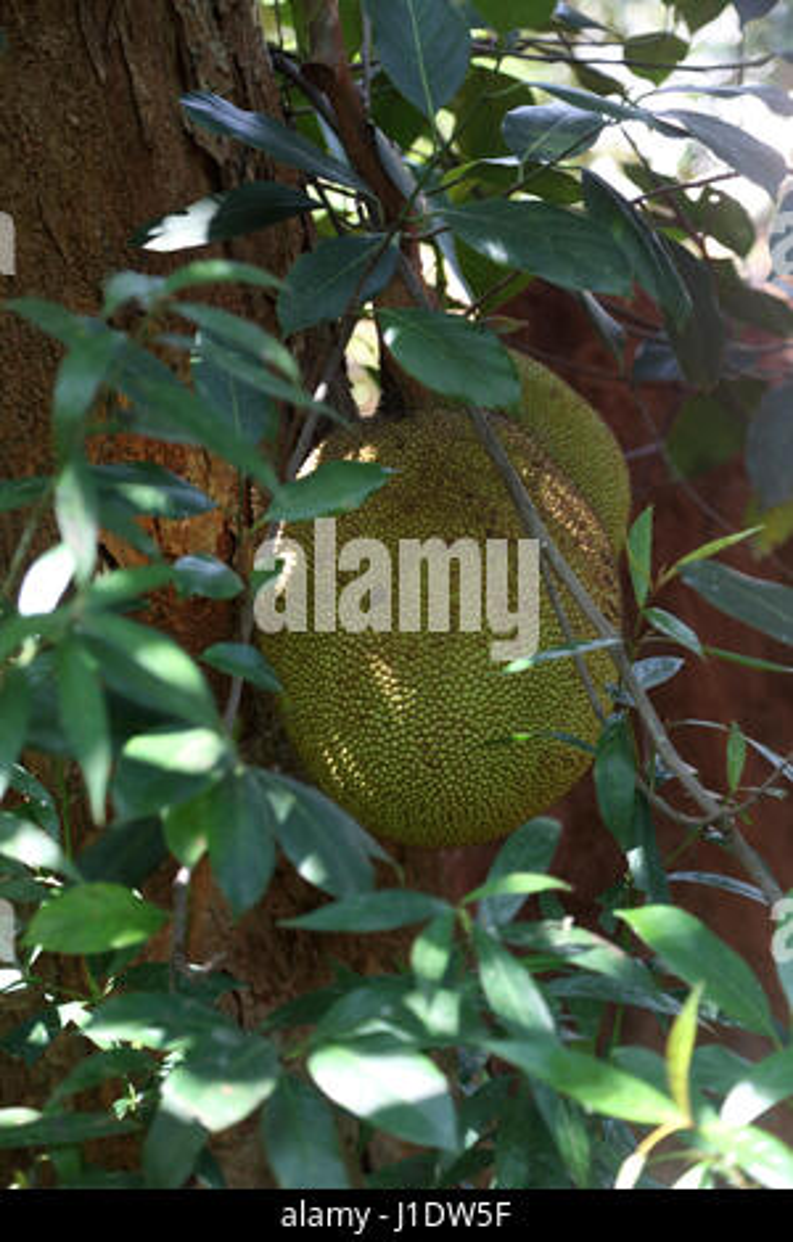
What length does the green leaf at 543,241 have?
0.4 ft.
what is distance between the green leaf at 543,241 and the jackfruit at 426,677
1.2 ft.
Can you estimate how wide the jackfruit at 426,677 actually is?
0.9 ft.
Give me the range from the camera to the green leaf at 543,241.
4.8 ft.
